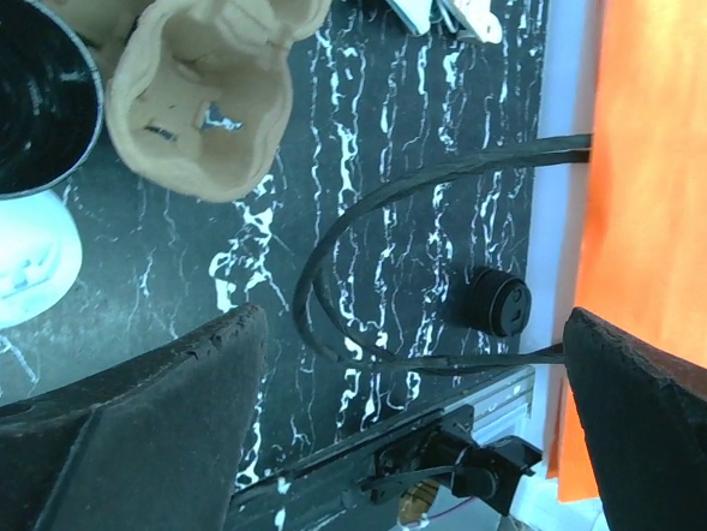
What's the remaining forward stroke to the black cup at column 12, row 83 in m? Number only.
0.160

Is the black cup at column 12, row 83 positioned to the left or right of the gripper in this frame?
left

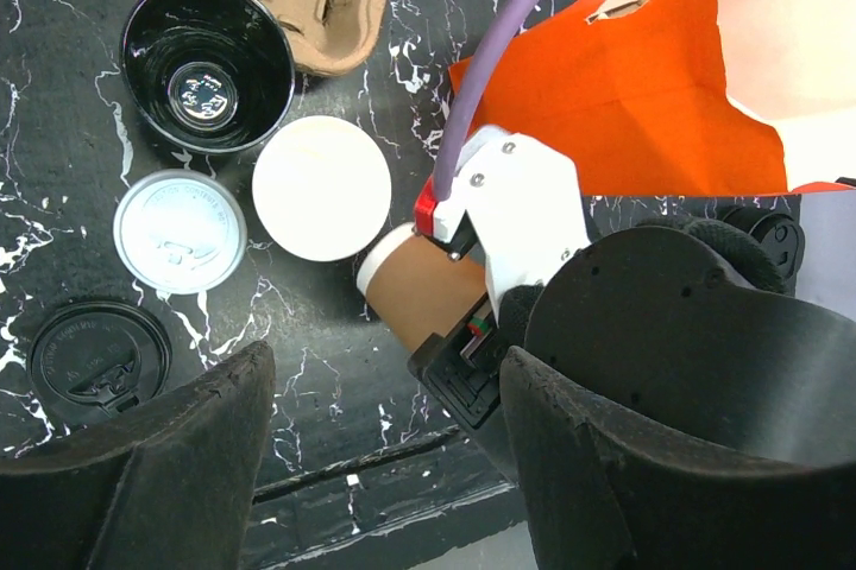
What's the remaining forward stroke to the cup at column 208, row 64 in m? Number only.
0.260

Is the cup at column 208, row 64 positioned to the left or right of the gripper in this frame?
left

